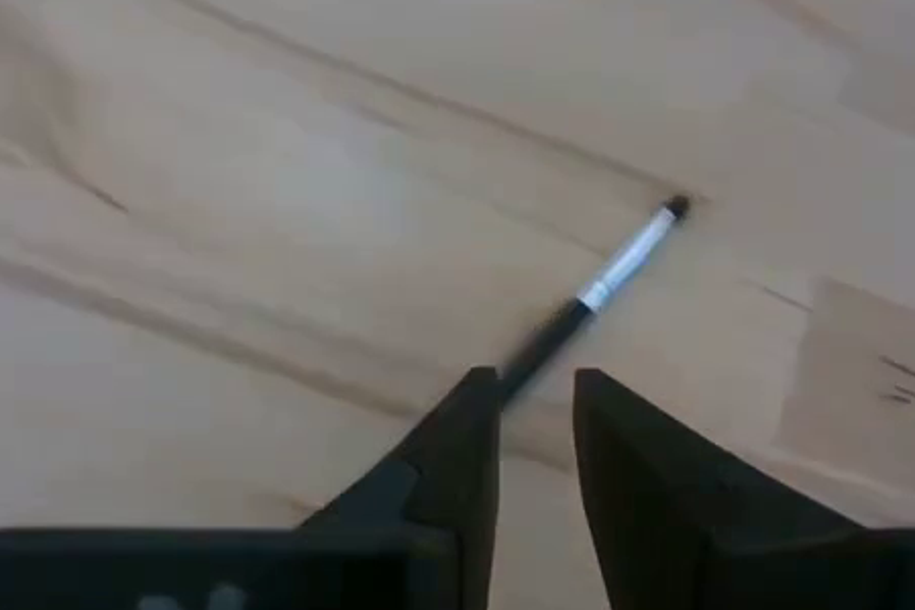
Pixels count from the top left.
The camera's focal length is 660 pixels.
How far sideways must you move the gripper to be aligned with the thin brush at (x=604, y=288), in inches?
0.8 right

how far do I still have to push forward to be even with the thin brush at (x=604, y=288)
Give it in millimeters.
48

